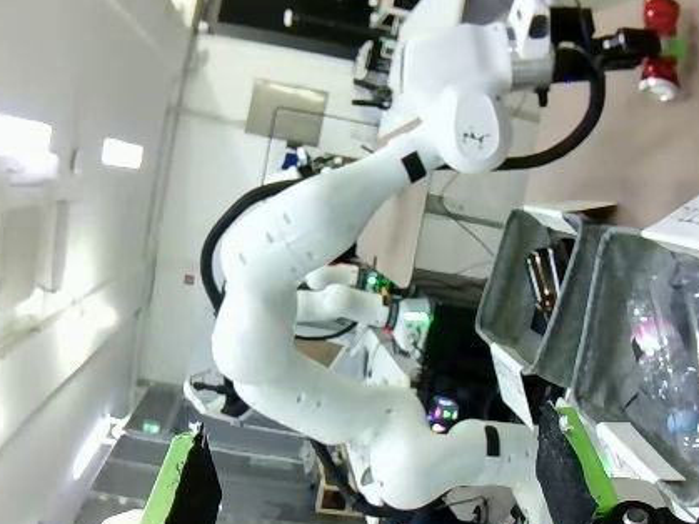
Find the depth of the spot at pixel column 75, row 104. 3.18 m
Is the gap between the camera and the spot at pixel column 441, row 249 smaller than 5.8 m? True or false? true
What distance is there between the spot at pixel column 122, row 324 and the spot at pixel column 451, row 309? 3.64 m
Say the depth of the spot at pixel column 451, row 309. 1.94 m
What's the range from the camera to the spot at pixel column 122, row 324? 4.81 m
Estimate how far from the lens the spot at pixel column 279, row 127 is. 5.59 m
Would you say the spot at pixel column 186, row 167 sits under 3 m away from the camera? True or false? false
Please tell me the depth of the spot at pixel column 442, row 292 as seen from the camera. 2.15 m
